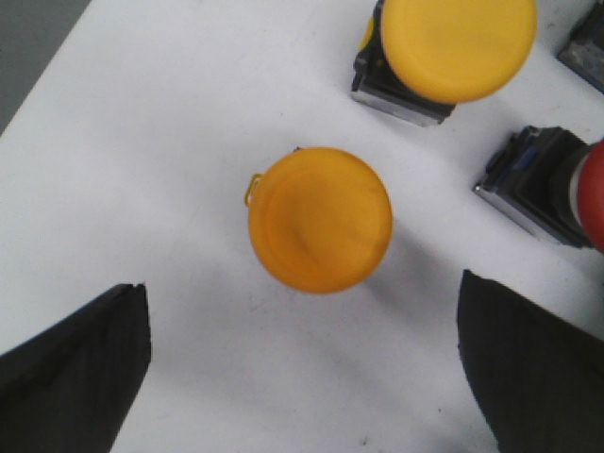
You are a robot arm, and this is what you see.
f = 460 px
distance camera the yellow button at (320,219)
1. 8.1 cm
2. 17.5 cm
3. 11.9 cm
3
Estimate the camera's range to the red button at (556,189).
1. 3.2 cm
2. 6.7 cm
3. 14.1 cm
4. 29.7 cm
3
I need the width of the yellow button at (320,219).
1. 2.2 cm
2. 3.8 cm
2
